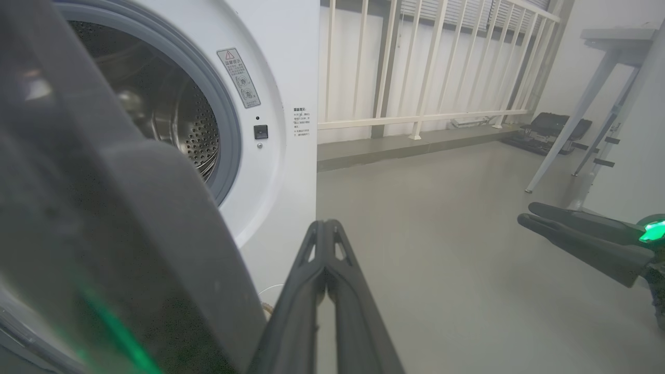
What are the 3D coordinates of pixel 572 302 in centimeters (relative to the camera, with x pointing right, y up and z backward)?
(67.4, -33.5, -68.0)

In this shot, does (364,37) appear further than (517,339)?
Yes

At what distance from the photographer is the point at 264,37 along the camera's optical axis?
12.77 inches

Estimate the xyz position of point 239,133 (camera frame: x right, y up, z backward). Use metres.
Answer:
(-0.134, 0.071, -0.380)

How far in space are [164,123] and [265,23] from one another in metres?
0.396

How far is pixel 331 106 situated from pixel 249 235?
1.127m

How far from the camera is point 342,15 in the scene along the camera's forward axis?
48.30 inches

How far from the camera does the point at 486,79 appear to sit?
161.0cm

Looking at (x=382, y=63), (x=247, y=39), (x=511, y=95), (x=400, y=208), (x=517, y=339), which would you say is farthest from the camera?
(x=511, y=95)

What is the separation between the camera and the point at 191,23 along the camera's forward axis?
290 mm

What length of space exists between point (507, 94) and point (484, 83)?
290 millimetres

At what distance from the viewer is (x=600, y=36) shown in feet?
2.583

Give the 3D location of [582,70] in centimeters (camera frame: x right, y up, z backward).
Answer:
(163.0, 71.9, -156.8)

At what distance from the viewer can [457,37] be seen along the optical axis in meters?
1.360

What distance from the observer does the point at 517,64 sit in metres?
1.659

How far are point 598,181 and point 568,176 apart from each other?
622 millimetres

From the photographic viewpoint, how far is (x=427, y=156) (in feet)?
5.399

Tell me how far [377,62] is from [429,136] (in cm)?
60.9

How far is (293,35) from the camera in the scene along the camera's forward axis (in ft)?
1.117

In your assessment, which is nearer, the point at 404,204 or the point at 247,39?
the point at 247,39

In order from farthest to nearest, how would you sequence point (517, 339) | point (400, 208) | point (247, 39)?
point (400, 208) → point (517, 339) → point (247, 39)

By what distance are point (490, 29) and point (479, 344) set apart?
62.92 inches

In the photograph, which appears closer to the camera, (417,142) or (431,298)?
(431,298)
